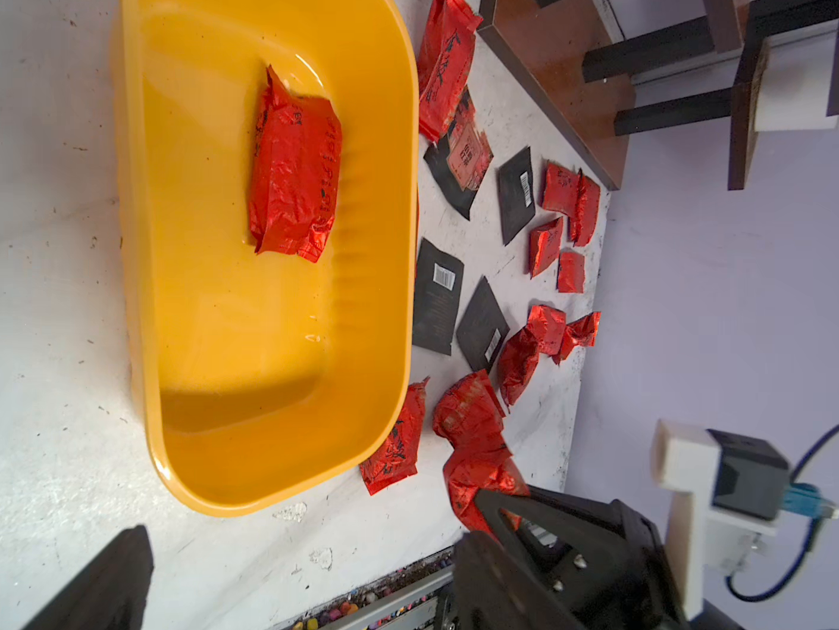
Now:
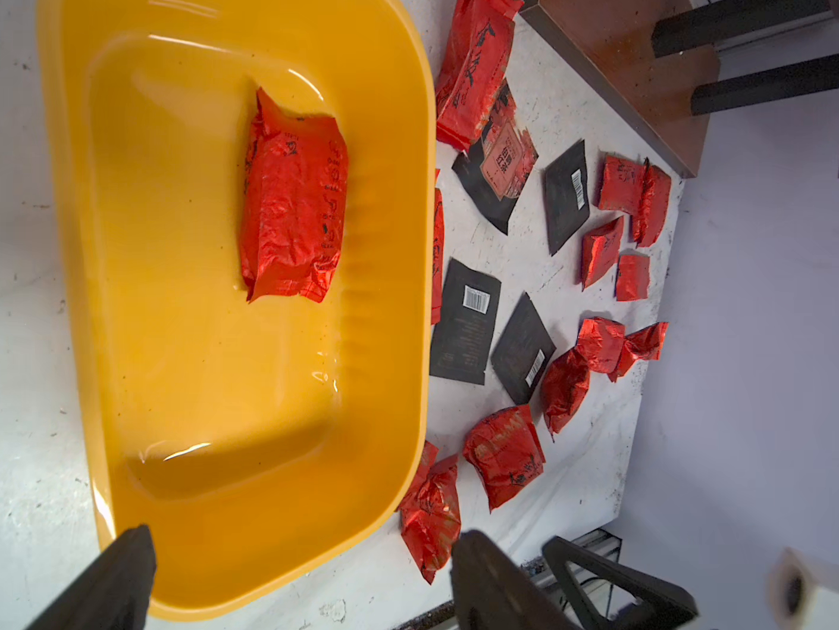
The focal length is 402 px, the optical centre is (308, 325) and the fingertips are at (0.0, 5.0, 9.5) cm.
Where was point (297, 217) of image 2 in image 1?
[300, 179]
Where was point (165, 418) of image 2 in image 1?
[185, 357]
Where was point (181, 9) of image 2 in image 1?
out of view
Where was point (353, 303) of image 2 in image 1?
[343, 265]
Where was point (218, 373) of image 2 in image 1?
[229, 319]
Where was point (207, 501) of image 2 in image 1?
[219, 436]
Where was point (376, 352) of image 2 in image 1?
[365, 307]
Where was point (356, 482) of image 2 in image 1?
[345, 423]
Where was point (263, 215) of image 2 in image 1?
[273, 175]
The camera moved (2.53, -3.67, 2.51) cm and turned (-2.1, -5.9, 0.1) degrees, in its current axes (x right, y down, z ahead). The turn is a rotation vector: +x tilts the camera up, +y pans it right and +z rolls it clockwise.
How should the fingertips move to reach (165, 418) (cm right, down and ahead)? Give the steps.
Same point in image 1: (185, 357)
Lens distortion: small
With the camera's turn undone = (185, 357) rotated by (2.1, 5.9, -0.1) degrees = (229, 342)
Disparity in y = 342 - 418 = -76 px
Pixels from centre = 342 - 325 = 17 px
Depth = (focal length · move down - pixels from centre · move ahead) / disparity = (402 · (-3.67) - 17 · 2.51) / (-76) = (-1475.34 - 42.67) / (-76) = -1518.01 / (-76) = 20.0 cm
Right of the camera ≈ -7.1 cm
Down from the camera ≈ 4.4 cm
From the fingertips = (right, down, depth) - fingertips = (-7.1, 4.4, 20.0) - (0.0, 5.0, 9.5) = (-7.1, -0.6, 10.5) cm
If I closed now, would that point be between the fingertips? no
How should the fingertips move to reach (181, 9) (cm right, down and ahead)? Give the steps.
Same point in image 1: out of view, so can't triangulate
Estimated depth ≈ 17.2 cm
Right of the camera ≈ -5.4 cm
Down from the camera ≈ -12.7 cm
From the fingertips = (right, down, depth) - fingertips = (-5.4, -12.7, 17.2) - (0.0, 5.0, 9.5) = (-5.4, -17.7, 7.7) cm
If I closed now, would that point be between the fingertips? no
